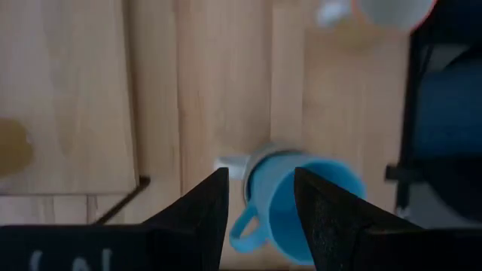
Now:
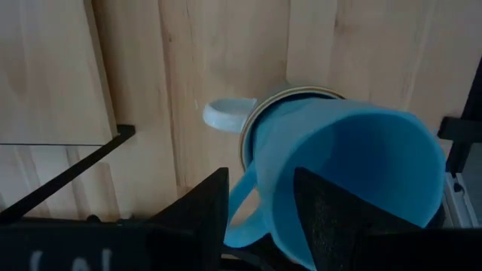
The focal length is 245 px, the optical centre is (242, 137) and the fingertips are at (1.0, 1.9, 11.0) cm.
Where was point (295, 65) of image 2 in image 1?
[277, 129]
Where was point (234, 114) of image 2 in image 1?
[235, 166]
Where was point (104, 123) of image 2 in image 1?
[130, 175]
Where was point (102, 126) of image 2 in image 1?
[128, 177]
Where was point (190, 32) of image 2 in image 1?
[200, 109]
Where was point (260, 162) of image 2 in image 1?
[257, 196]
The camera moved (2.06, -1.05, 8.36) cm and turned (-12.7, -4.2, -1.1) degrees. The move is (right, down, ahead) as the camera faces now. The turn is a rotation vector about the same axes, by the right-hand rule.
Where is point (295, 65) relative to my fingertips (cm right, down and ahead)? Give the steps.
Same point in image 1: (277, 129)
Lens distortion: small
Without the rotation = (277, 129) rotated by (12.7, 4.2, 1.1) degrees = (298, 74)
Disparity in y = 74 - 65 = 9 px, too small to triangulate
Depth by eye: about 26.4 cm
Right of the camera = (x - centre x) * depth / focal length = (295 - 242) * 26.4 / 245 = 5.7 cm
Down from the camera = (y - centre y) * depth / focal length = (65 - 137) * 26.4 / 245 = -7.8 cm
From the fingertips = (right, down, depth) - fingertips = (5.7, -7.8, 26.4) - (1.0, 1.9, 11.0) = (4.7, -9.7, 15.4) cm
Between the fingers? no
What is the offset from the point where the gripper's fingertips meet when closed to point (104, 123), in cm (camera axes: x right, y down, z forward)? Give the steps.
Same point in image 1: (130, 175)
Lens distortion: small
Without the rotation = (130, 175) rotated by (12.7, 4.2, 1.1) degrees = (152, 118)
Disparity in x = 152 - 104 = 48 px
Pixels from centre = 152 - 242 = -90 px
Depth = (focal length * move right - pixels from centre * move ahead) / disparity = (245 * 2.06 - (-90) * 8.36) / 48 = (504.7 - (-752.4)) / 48 = 1257.1 / 48 = 26.2 cm
Right of the camera: about -15.0 cm
Down from the camera: about -1.5 cm
From the fingertips = (right, down, depth) - fingertips = (-15.0, -1.5, 26.2) - (1.0, 1.9, 11.0) = (-16.0, -3.4, 15.2) cm
Between the fingers? no
